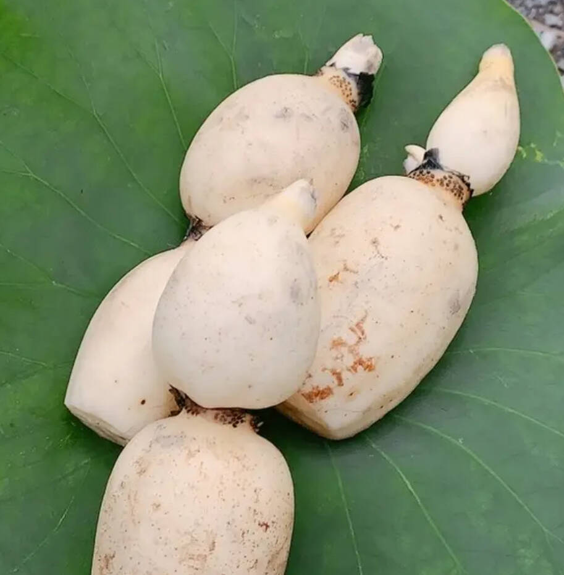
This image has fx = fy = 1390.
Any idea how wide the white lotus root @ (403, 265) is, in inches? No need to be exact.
The real width of the white lotus root @ (403, 265) is roughly 3 in.
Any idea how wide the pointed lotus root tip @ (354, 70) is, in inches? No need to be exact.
The real width of the pointed lotus root tip @ (354, 70) is roughly 1 in.
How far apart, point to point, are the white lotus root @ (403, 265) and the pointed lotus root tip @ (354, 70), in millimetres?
The distance from the white lotus root @ (403, 265) to the pointed lotus root tip @ (354, 70) is 119 mm.
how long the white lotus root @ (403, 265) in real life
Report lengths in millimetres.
In real life, the white lotus root @ (403, 265) is about 184 mm long.
